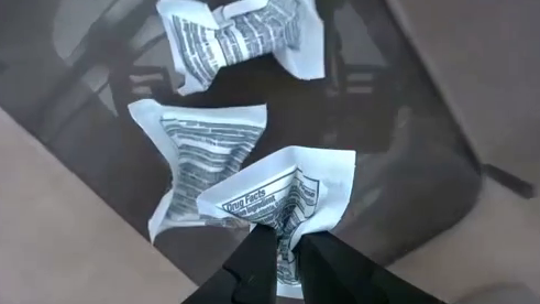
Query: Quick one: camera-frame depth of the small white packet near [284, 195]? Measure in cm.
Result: 9.6 centimetres
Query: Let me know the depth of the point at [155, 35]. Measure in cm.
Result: 11.1 centimetres
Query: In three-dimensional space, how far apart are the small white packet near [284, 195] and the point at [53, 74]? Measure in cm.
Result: 8.5 centimetres
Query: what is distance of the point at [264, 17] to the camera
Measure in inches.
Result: 3.7 inches
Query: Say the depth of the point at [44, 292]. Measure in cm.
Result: 14.5 centimetres
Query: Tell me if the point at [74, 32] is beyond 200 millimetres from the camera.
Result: No
